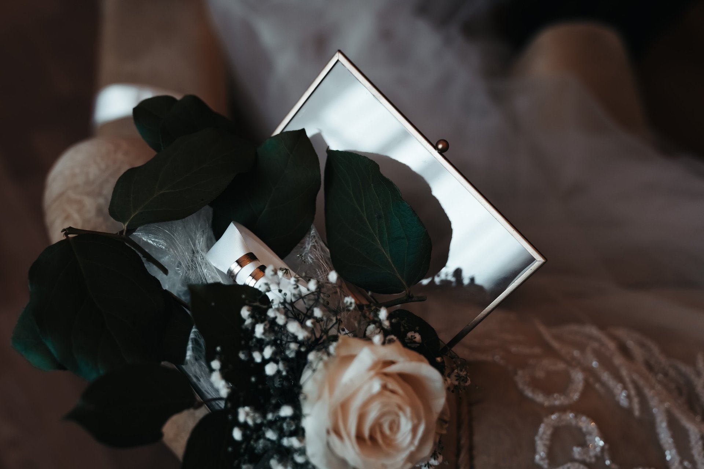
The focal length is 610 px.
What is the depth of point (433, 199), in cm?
25.7
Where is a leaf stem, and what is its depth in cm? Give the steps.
Position in the image: (122, 239)
Edge pixels: (64, 228), (168, 270)
Size in pixels = √((168 - 64)² + (270 - 228)²) = 112 px
True size ≈ 4.5 cm
Distance from the camera = focal length × true size / size in pixels = 610 × 4.5 / 112 = 24.5 cm
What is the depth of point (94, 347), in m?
0.216
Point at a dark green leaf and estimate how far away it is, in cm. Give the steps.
Position in the image: (180, 178)
Edge pixels: (111, 214), (249, 144)
Size in pixels = √((249 - 111)² + (214 - 144)²) = 155 px
True size ≈ 6.3 cm
Distance from the camera = focal length × true size / size in pixels = 610 × 6.3 / 155 = 24.8 cm
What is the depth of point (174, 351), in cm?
23.3
